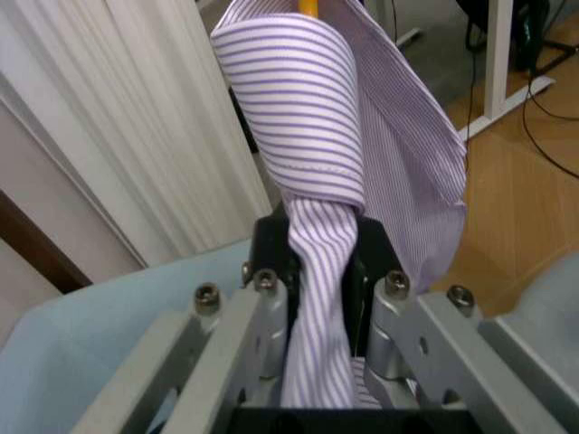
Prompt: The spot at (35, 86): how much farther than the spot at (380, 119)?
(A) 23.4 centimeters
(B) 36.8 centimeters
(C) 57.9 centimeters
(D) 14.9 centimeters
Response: C

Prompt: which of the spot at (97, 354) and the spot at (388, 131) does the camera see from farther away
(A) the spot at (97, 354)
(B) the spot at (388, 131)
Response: A

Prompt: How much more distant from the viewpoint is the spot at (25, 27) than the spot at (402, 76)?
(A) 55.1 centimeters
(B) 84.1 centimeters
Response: A

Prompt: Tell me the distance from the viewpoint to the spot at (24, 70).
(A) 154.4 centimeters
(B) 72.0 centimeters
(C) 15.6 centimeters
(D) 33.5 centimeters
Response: B

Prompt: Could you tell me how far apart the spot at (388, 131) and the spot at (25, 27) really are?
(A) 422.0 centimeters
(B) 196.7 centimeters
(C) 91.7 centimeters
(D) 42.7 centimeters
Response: C

